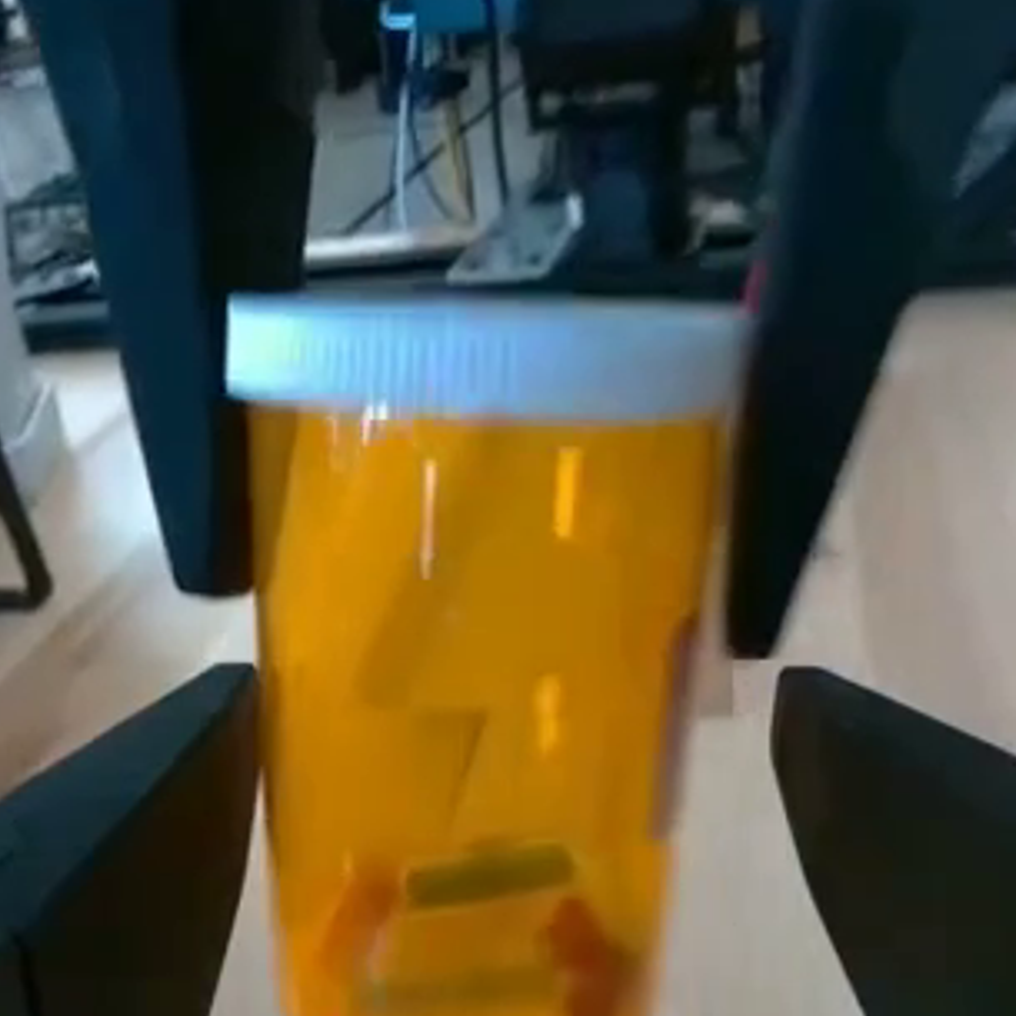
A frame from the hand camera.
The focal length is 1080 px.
* **the white cap seen at x=454, y=358 long side (centimetres):** 4.0
* **the white cap seen at x=454, y=358 z distance from camera (centimetres):** 7.7
